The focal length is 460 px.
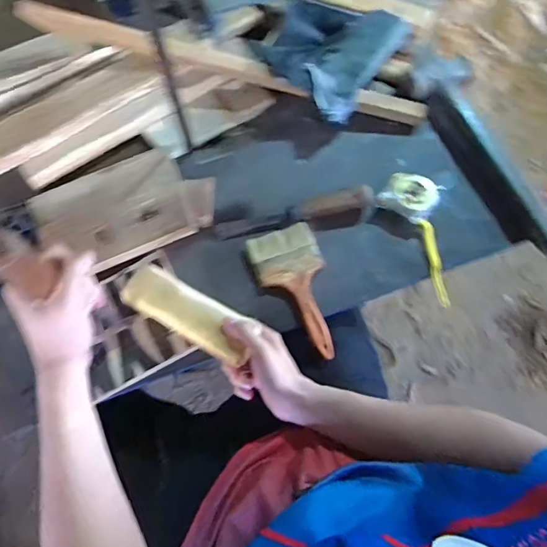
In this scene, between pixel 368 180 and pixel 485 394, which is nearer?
pixel 368 180

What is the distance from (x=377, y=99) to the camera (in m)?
0.719

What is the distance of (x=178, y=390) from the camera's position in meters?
1.277

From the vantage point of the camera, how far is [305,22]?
750 millimetres

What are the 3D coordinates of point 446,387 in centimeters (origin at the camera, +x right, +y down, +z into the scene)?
(48.7, 32.2, 129.4)

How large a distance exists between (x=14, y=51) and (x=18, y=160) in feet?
0.695

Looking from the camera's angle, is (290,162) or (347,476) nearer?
(347,476)

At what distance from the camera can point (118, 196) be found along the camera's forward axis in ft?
2.187

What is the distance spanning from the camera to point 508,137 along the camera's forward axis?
174.6cm

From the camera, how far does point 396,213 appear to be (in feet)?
2.173

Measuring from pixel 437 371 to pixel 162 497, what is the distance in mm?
988

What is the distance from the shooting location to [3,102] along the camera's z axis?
27.22 inches

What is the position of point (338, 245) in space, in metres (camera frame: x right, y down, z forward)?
(0.092, -0.040, 0.647)

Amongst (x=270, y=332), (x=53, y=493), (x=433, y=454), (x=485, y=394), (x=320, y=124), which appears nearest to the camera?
(x=53, y=493)

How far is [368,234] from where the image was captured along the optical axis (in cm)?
66.1

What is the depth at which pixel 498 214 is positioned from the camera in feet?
2.210

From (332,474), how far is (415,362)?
94.9cm

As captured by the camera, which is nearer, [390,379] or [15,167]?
[15,167]

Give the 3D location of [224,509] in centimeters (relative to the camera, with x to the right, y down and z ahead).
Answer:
(-5.3, 25.5, 49.8)

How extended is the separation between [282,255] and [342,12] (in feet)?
1.359

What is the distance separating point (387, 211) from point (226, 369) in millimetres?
323

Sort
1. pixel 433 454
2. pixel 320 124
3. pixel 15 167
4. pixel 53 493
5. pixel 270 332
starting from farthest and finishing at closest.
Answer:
pixel 320 124, pixel 15 167, pixel 270 332, pixel 433 454, pixel 53 493

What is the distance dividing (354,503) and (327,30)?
0.690 metres
